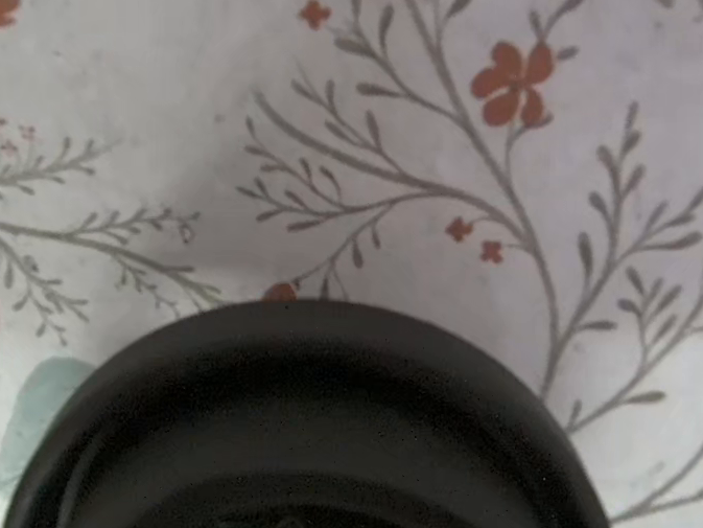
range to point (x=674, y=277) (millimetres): 125
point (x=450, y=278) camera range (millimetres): 122
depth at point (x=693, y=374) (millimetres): 132
